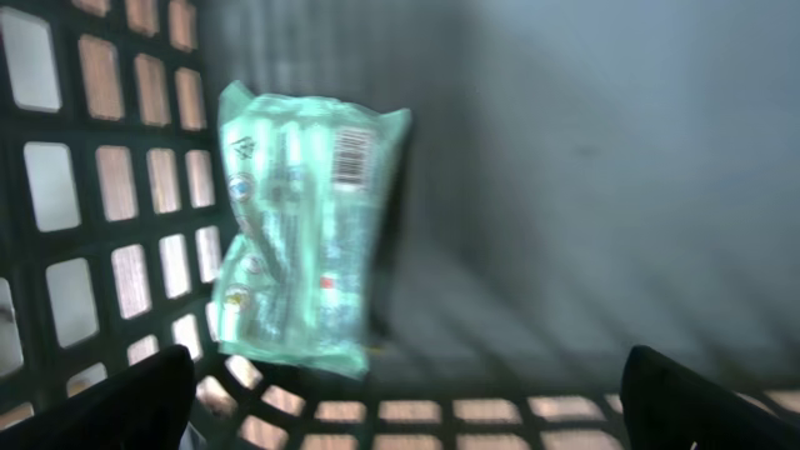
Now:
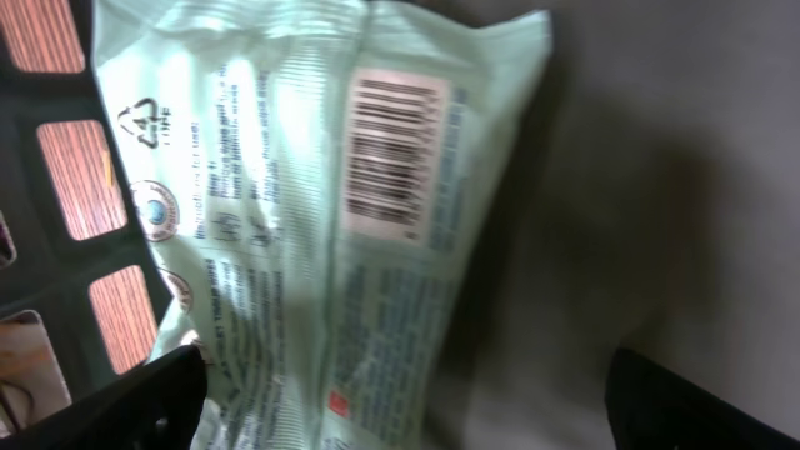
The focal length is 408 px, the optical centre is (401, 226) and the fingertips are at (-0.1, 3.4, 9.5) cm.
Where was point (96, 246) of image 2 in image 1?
[166, 218]
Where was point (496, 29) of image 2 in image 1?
[389, 114]
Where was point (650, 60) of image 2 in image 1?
[448, 127]
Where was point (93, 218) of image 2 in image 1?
[167, 202]
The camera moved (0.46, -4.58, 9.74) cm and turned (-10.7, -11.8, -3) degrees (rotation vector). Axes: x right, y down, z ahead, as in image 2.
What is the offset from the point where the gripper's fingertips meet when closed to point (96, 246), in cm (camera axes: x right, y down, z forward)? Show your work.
Match in image 1: (166, 218)
Lens distortion: small
With the camera's turn undone = (166, 218) rotated by (10.7, 11.8, 3) degrees = (266, 135)
Parallax in x = 266 - 96 = 170 px
Pixels from centre = 266 - 401 = -135 px
Depth = (focal length * move right - pixels from centre * move ahead) / parallax = (408 * 0.46 - (-135) * 9.74) / 170 = (187.68 - (-1314.9)) / 170 = 1502.58 / 170 = 8.8 cm
Right of the camera = (x - centre x) * depth / focal length = (96 - 401) * 8.8 / 408 = -6.6 cm
Down from the camera = (y - centre y) * depth / focal length = (246 - 226) * 8.8 / 408 = 0.4 cm
Offset = (right, down, depth) - fingertips = (-6.6, 0.4, 8.8) - (-0.1, 3.4, 9.5) = (-6.5, -3.0, -0.7) cm
Is that point where the fingertips would close? no
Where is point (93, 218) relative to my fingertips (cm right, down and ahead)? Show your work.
Match in image 1: (167, 202)
Lens distortion: small
With the camera's turn undone = (167, 202) rotated by (10.7, 11.8, 3) degrees = (267, 120)
Parallax in x = 267 - 93 = 174 px
Pixels from centre = 267 - 401 = -134 px
Depth = (focal length * move right - pixels from centre * move ahead) / parallax = (408 * 0.46 - (-134) * 9.74) / 174 = (187.68 - (-1305.16)) / 174 = 1492.84 / 174 = 8.6 cm
Right of the camera = (x - centre x) * depth / focal length = (93 - 401) * 8.6 / 408 = -6.5 cm
Down from the camera = (y - centre y) * depth / focal length = (218 - 226) * 8.6 / 408 = -0.2 cm
Offset = (right, down, depth) - fingertips = (-6.5, -0.2, 8.6) - (-0.1, 3.4, 9.5) = (-6.4, -3.6, -0.9) cm
Is that point where the fingertips would close? no
